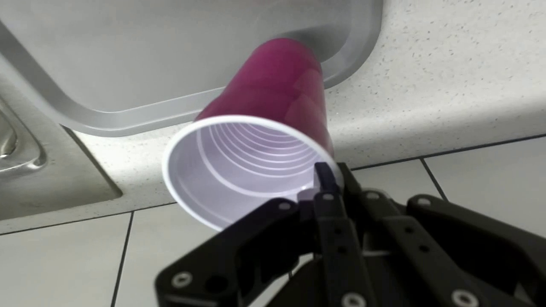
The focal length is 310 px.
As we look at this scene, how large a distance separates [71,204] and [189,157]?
0.315 meters

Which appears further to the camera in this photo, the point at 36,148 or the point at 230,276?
the point at 36,148

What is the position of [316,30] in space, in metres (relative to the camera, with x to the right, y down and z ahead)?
(0.035, -0.104, 0.270)

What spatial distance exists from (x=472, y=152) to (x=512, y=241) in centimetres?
38.2

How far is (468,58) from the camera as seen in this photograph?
0.317m

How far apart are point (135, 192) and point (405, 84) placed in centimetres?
35.1

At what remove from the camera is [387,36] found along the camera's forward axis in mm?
287

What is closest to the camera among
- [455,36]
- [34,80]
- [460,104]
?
[34,80]

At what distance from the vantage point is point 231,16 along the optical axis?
0.252 m

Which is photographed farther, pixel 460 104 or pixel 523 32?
pixel 460 104

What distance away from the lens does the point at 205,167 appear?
195 mm

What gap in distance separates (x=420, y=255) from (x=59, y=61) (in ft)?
0.986

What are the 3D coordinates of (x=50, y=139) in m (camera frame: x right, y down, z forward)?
(-0.233, -0.011, 0.321)

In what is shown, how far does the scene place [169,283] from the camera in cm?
8.2

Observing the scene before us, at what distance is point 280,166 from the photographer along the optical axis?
21.7 cm

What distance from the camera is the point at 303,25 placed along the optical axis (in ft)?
0.871

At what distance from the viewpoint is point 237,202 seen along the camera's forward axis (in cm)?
20.1

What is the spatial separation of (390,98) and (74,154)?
352mm

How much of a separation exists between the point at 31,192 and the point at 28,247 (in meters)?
0.097

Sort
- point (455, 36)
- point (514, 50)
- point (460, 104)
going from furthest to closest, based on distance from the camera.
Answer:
point (460, 104) > point (514, 50) > point (455, 36)

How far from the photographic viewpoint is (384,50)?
297mm

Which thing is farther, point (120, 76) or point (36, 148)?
point (36, 148)

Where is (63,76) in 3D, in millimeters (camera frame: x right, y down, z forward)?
(-185, -64, 271)
